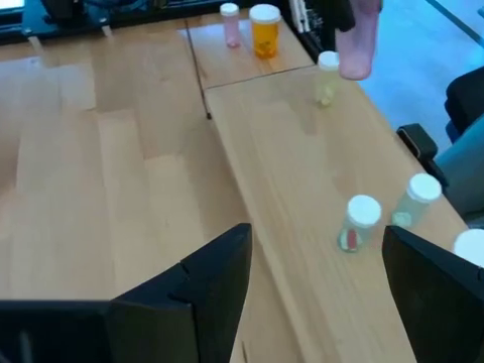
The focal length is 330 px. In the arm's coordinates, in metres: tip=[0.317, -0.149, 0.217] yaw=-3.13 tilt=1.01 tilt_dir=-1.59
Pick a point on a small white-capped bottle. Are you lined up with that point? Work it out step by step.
Small white-capped bottle: pixel (361, 217)
Spot straight below the gripper: (286, 362)
Gap right in the picture ≈ 0.051 m
Gap up in the picture ≈ 0.082 m
Picture right, in the arm's axes = (cos(yaw), sin(yaw)) = (cos(-3.13), sin(-3.13)) = (-1.000, -0.012)
Picture up, in the arm's axes = (-sin(yaw), cos(yaw)) = (0.012, -1.000)
Move = gap right × picture right + gap up × picture up = 0.051 × (-1.000, -0.012) + 0.082 × (0.012, -1.000) = (-0.050, -0.083) m
New position = tip + move = (0.317, -0.149) + (-0.050, -0.083) = (0.267, -0.232) m
Distance to move = √((-0.050)² + (-0.083)²) = 0.097 m
Lined up (within 0.02 m)? 0.097 ≥ 0.02, so no
